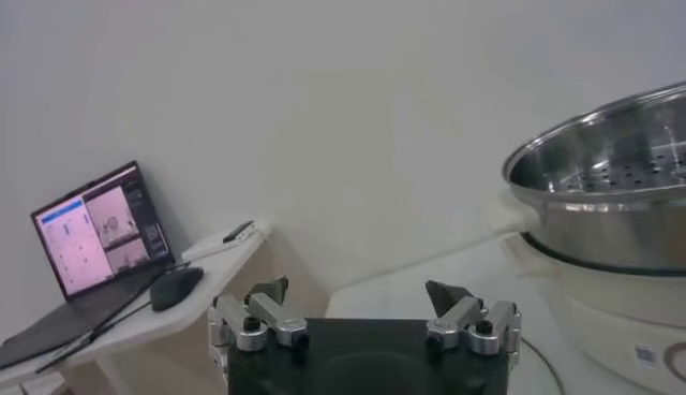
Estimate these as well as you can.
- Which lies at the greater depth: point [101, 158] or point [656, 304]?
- Point [101, 158]
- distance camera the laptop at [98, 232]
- 0.845 metres
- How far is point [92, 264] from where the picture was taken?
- 0.862 metres
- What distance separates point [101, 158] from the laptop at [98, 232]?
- 0.178 metres
